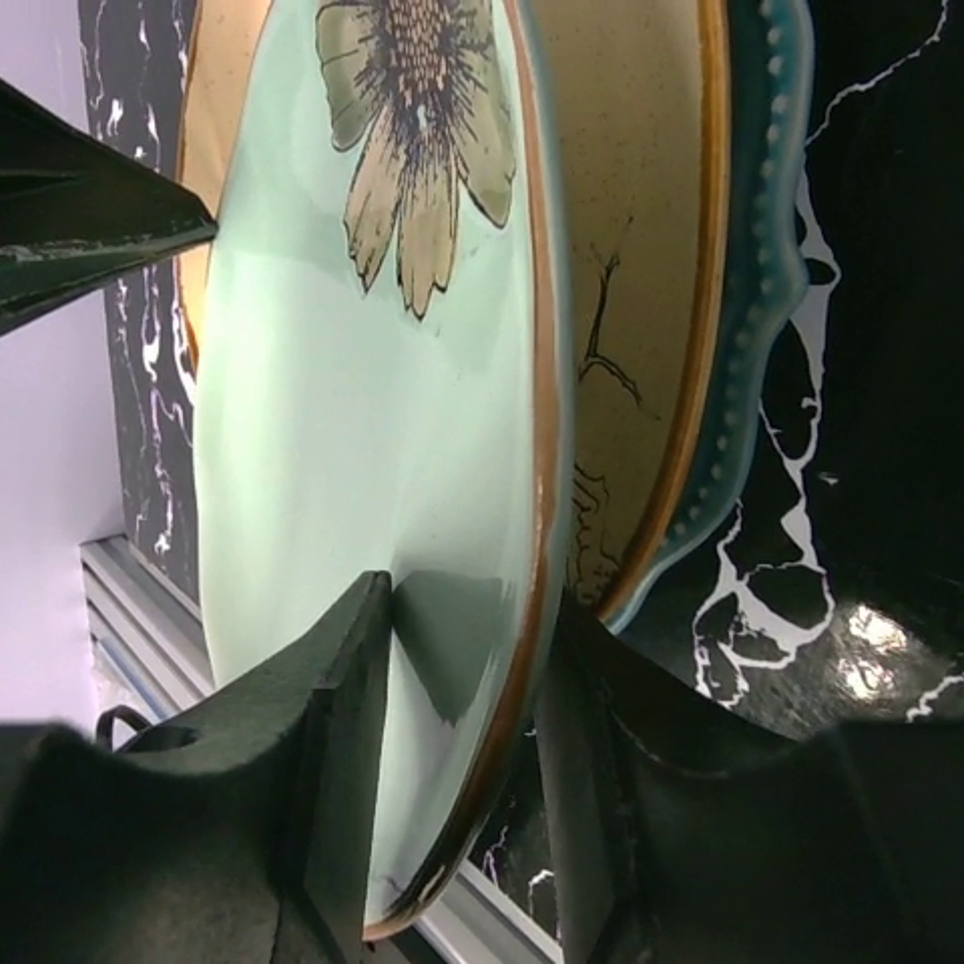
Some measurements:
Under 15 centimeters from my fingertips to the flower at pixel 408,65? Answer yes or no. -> yes
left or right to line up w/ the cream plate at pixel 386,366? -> left
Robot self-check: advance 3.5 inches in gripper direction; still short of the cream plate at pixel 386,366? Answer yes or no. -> no
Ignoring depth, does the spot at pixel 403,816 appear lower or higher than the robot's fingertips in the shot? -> lower
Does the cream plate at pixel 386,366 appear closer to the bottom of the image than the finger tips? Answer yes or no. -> no
